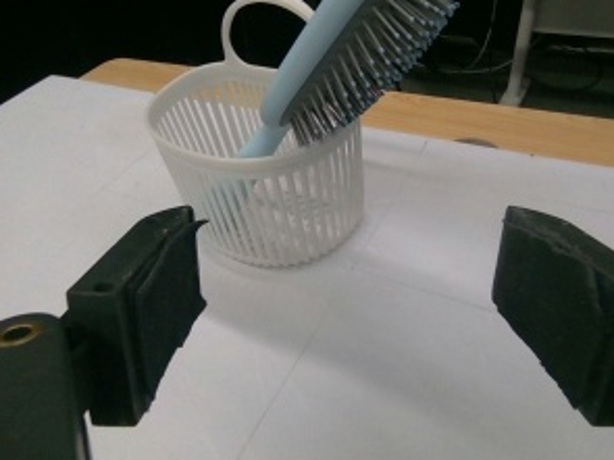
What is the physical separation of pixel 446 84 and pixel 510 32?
0.29 m

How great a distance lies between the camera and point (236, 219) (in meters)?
0.26

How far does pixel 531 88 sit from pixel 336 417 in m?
1.77

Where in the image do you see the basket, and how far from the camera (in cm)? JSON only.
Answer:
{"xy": [261, 171], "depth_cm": 22.8}

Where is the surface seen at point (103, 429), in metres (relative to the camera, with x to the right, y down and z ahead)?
(-0.106, 0.104, 0.236)

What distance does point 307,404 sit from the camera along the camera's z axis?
0.23m

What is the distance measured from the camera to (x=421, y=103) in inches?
17.61

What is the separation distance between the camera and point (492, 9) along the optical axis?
1.50 m

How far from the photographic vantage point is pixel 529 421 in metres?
0.21

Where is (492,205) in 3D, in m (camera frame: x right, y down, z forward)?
(0.127, -0.017, 0.308)

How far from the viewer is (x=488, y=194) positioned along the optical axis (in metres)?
0.32

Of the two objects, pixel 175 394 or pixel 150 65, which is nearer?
pixel 175 394

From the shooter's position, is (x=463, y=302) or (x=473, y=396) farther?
(x=463, y=302)

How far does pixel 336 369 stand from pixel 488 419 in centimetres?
7.6

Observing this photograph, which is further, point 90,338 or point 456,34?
point 456,34

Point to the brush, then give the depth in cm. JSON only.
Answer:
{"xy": [361, 42], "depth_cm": 18.3}

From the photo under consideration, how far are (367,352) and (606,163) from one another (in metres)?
0.26

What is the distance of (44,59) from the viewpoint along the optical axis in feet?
4.07

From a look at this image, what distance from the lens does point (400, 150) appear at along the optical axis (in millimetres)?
367
